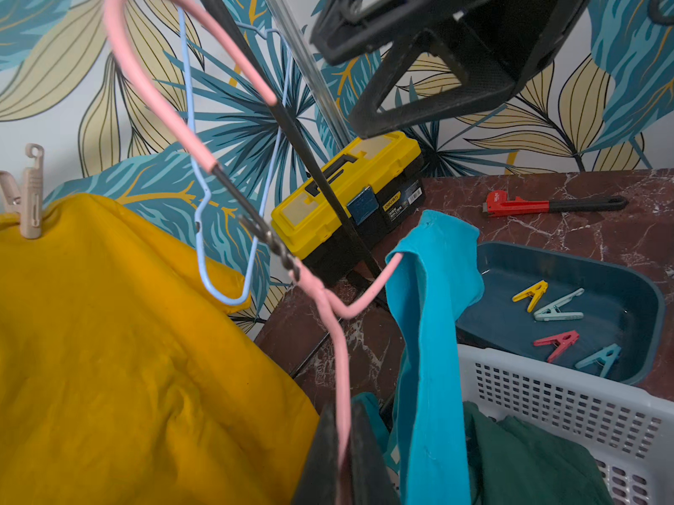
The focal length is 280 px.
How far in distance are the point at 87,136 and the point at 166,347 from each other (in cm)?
36.9

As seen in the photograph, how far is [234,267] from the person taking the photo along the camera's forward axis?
679mm

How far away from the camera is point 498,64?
13.8cm

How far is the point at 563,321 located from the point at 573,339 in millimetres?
32

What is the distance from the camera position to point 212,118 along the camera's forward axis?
2.001 feet

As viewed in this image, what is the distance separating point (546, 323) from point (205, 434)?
492mm

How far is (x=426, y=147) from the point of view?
29.54 inches

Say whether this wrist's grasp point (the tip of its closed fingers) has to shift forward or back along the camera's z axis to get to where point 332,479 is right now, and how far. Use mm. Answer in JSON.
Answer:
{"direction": "back", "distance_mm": 30}

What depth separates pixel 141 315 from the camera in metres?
0.335

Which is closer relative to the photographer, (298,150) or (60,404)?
(60,404)

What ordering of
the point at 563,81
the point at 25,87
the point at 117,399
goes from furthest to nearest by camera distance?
the point at 563,81 → the point at 25,87 → the point at 117,399

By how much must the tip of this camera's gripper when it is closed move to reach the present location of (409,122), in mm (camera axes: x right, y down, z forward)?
(36, -114, 52)

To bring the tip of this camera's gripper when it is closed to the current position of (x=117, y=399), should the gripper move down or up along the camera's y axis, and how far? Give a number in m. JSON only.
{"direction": "down", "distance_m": 0.077}

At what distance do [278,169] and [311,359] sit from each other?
44.9 centimetres

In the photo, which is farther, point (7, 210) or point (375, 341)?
point (375, 341)

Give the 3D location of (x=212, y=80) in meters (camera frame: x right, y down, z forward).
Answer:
(-0.262, -0.339, 0.599)

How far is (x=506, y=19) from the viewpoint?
0.122 meters

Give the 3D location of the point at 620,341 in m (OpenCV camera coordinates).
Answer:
(0.380, 0.112, 0.370)

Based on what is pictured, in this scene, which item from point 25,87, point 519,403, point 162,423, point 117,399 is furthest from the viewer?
point 25,87

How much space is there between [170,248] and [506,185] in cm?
66.7

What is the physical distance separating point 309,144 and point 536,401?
725mm

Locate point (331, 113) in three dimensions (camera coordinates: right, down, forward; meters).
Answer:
(-0.014, -0.374, 0.813)

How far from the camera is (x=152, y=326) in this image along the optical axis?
0.344 meters

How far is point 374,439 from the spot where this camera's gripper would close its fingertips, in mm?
22

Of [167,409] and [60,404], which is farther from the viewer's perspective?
[167,409]

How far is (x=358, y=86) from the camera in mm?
726

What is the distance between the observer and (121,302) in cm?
31.6
